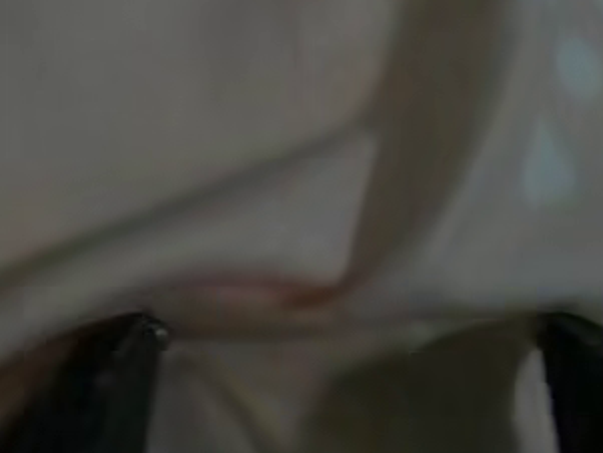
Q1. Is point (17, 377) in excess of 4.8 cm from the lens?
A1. Yep

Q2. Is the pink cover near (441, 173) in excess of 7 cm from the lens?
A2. Yep

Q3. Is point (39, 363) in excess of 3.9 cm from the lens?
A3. Yep

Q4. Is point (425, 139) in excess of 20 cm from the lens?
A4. Nope

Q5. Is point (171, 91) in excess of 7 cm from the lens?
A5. Yep

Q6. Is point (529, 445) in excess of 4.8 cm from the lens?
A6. Yep

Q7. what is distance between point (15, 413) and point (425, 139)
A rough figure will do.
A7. Best guess: 6 cm.

